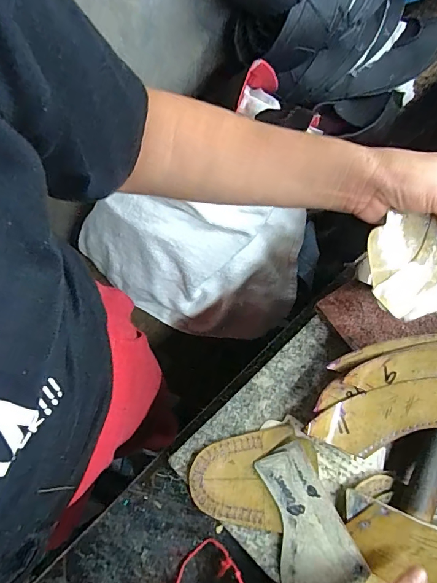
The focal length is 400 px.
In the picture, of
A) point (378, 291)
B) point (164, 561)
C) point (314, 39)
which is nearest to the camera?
point (378, 291)

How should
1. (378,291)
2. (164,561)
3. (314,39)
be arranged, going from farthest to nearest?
(314,39)
(164,561)
(378,291)

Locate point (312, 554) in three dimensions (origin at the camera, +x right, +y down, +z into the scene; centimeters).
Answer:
(8.7, 24.3, 35.1)

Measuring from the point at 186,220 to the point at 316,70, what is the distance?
37.6 cm

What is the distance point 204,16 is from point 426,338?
62.4 centimetres

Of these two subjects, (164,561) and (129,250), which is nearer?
(164,561)

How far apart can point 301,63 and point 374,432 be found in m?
0.63

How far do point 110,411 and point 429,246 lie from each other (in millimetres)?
329

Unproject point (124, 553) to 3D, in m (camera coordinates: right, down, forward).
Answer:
(-0.090, 0.258, 0.394)

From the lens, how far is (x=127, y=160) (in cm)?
32.1

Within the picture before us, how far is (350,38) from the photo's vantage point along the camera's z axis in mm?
709

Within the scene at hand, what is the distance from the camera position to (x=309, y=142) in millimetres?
330

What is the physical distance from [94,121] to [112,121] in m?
0.03

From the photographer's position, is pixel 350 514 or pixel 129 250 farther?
pixel 129 250

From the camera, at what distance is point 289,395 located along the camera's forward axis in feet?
1.37

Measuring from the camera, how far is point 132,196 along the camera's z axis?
2.066 feet

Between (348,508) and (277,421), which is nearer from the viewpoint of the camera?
(348,508)

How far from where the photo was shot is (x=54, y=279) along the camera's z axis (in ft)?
0.78

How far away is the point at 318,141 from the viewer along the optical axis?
1.081ft

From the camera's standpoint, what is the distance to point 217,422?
413 mm

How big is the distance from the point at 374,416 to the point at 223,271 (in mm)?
354

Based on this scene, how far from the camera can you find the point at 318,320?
44.1 centimetres

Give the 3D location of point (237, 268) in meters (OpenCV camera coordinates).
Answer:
(0.035, -0.035, 0.662)
